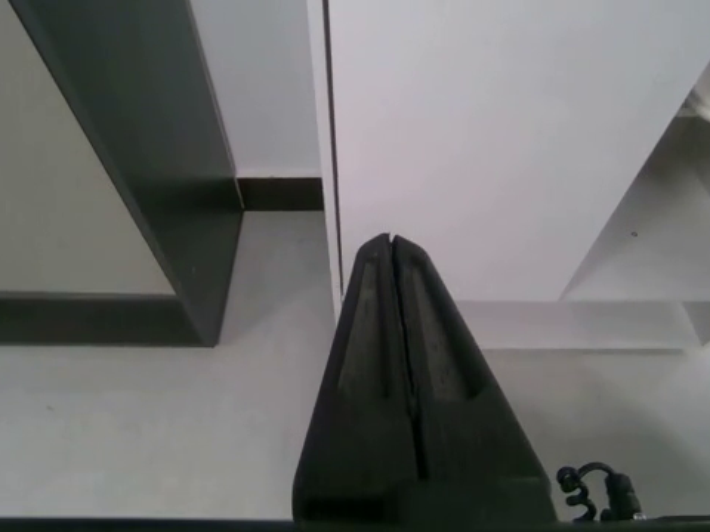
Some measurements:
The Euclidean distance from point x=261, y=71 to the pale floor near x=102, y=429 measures 0.482 m.
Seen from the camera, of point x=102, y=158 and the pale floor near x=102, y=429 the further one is the pale floor near x=102, y=429.
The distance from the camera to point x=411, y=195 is 0.404 m.
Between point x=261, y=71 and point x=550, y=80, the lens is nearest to point x=550, y=80.
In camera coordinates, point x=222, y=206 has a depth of 0.672 m.
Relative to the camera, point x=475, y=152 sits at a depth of 0.365 m.
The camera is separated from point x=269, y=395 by 0.607 m.
